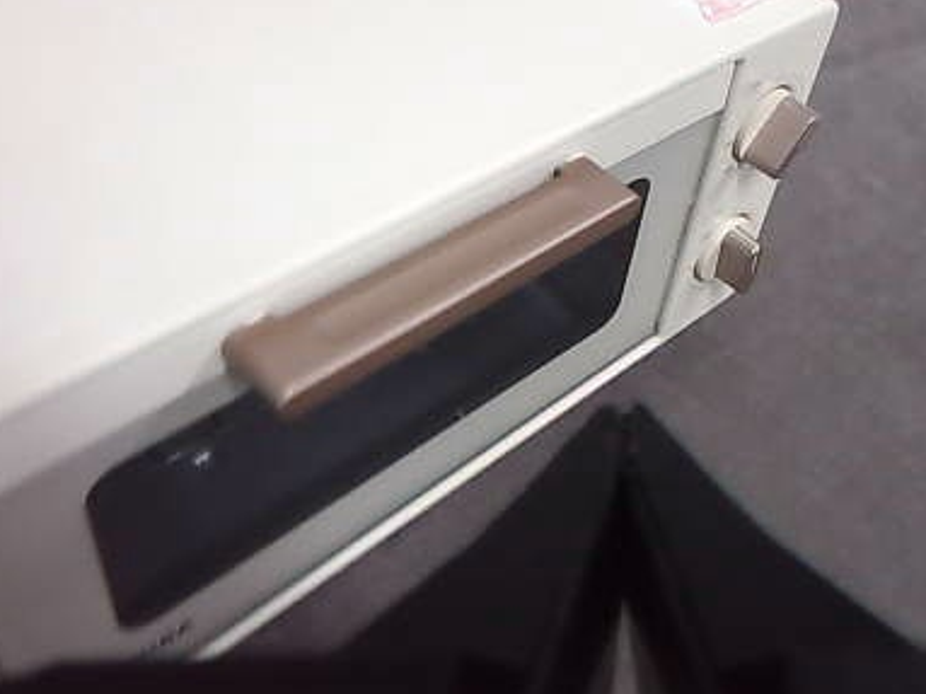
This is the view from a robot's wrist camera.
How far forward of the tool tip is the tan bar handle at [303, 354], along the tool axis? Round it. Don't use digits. Fifteen centimetres.
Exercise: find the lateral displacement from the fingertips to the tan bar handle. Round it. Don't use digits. Left: eight centimetres.
